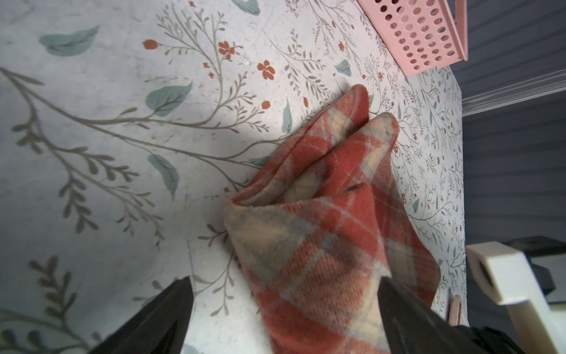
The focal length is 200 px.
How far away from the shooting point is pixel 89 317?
9.3 centimetres

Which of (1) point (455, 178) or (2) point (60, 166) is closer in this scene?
(2) point (60, 166)

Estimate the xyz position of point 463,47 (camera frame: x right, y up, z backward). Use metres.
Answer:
(0.277, 0.185, -0.302)

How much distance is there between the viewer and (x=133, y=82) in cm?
11.1

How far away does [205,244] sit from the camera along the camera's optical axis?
127 millimetres

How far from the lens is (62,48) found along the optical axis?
0.312 feet

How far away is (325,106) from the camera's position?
21.3 centimetres

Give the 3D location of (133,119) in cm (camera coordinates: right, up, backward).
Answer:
(-8.2, 3.0, -11.0)

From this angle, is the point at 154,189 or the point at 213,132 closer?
the point at 154,189

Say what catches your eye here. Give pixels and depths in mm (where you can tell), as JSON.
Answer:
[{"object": "pink basket", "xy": [423, 36], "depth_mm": 287}, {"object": "cloth", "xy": [321, 230]}]

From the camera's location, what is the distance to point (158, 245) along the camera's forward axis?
112 mm

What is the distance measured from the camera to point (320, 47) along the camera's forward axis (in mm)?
216

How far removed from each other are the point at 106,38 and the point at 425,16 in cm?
35.1

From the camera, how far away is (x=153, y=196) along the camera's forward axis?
112 mm

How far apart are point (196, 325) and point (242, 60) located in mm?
175

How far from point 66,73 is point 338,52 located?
0.789ft

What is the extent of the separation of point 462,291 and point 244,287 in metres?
0.57

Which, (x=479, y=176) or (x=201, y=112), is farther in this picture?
(x=479, y=176)
